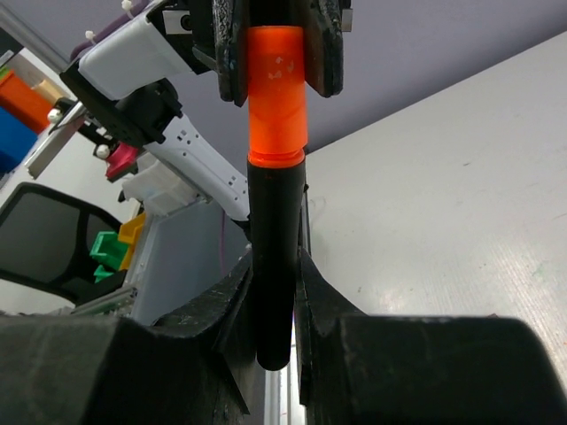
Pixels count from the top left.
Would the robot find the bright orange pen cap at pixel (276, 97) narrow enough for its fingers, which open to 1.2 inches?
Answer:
yes
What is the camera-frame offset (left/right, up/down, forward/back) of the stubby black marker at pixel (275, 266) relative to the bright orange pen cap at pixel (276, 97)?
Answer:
left: 0.1 inches, then down: 1.7 inches, then forward: 1.0 inches
